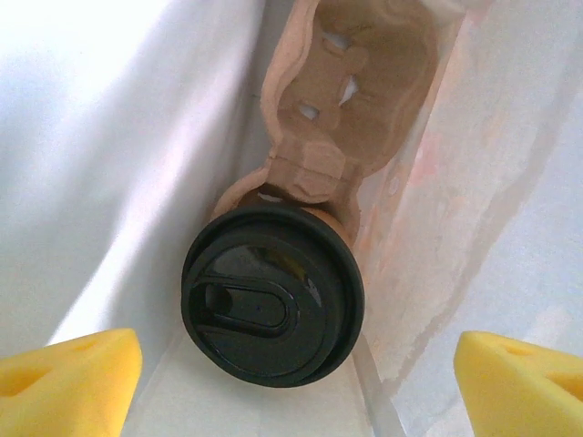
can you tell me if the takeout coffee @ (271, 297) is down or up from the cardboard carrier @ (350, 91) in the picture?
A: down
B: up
A: down
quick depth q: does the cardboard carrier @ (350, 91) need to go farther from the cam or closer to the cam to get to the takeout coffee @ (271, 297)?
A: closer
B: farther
A: closer
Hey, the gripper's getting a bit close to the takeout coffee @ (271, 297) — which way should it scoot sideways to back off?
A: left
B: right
B: right
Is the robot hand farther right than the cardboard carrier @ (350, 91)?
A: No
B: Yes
A: No
